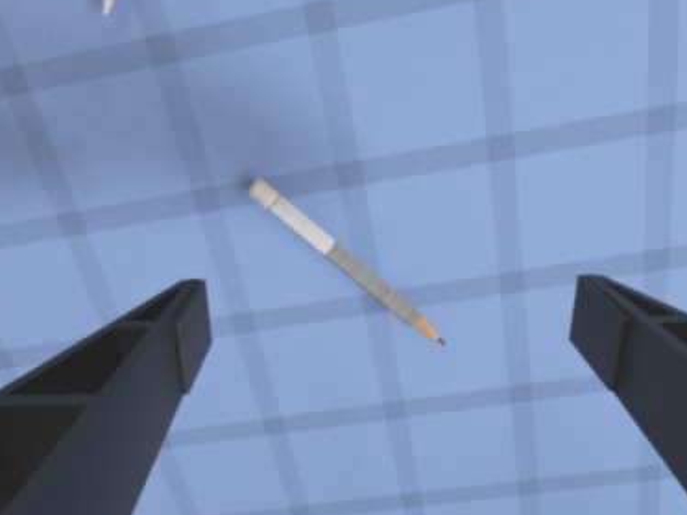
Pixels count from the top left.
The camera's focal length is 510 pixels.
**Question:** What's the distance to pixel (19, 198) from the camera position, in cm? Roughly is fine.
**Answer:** That's 19 cm.

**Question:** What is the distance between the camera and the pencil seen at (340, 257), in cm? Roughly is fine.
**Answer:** Depth: 19 cm.

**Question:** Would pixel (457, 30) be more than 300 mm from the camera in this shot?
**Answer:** nope

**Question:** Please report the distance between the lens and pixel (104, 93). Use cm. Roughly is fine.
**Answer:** Maybe 17 cm.

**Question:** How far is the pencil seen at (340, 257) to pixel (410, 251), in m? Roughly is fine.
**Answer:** About 0.03 m apart.

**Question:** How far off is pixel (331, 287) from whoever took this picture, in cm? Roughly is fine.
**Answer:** It's 20 cm away.

